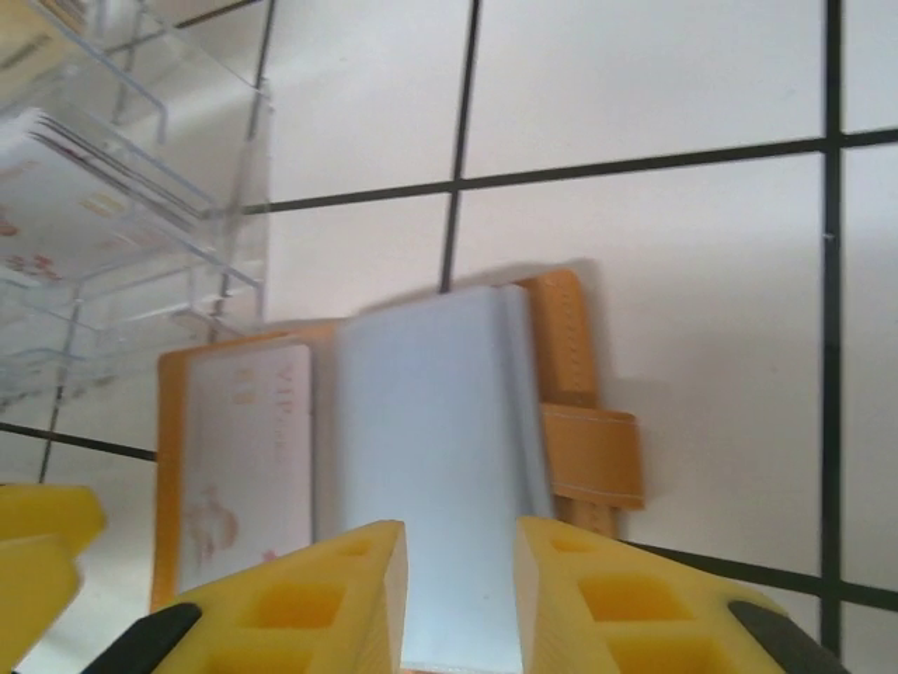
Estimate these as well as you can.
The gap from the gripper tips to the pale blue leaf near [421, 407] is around 6.0 centimeters.
